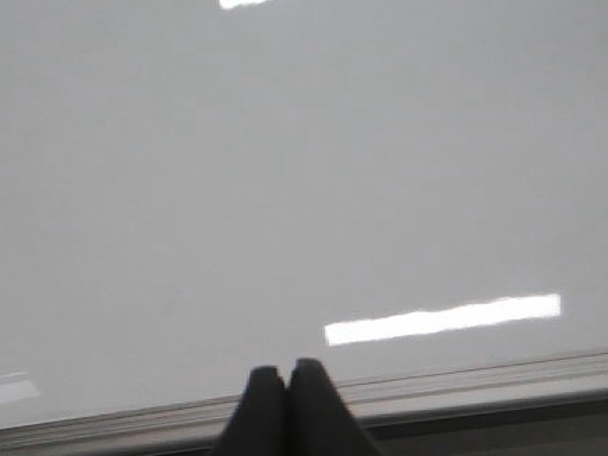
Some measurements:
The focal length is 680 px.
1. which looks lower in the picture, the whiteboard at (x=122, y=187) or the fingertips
The fingertips
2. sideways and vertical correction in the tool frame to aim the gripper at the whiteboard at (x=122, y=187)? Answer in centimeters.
8.3 centimeters to the left; 3.2 centimeters down
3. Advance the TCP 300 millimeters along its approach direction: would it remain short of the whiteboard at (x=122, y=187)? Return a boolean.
False
